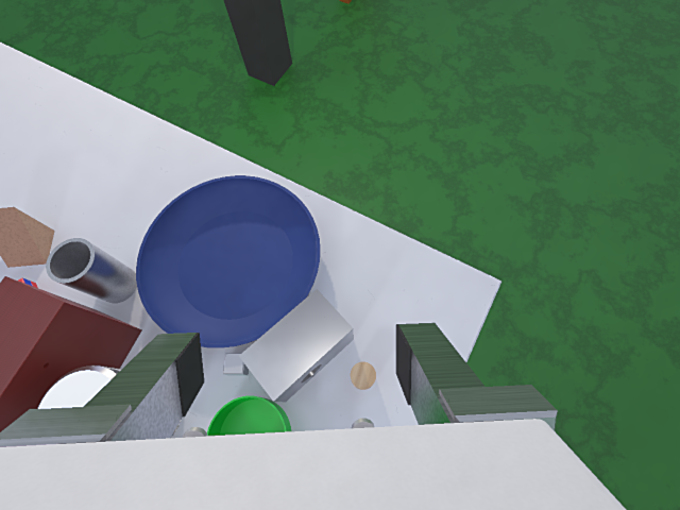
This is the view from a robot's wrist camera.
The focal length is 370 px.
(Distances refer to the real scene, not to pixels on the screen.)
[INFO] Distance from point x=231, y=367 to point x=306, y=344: 3.6 inches
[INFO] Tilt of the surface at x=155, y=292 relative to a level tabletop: 42 deg
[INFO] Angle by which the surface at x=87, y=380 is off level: 0 deg
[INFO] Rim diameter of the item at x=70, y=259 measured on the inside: 1.6 inches
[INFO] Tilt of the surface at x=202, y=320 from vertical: 64 deg
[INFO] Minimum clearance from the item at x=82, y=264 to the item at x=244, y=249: 0.5 inches
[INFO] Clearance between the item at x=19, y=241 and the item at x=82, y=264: 3.1 inches
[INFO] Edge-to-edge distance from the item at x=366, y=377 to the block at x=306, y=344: 0.9 inches
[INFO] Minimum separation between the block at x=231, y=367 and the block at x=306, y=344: 0.2 inches
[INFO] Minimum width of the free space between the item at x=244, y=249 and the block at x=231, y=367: 0.3 inches
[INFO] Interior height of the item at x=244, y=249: 1.1 inches
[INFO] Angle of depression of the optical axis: 68 deg
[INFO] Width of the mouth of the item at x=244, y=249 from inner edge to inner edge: 8.0 inches
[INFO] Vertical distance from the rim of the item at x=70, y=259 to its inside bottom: 3.1 inches
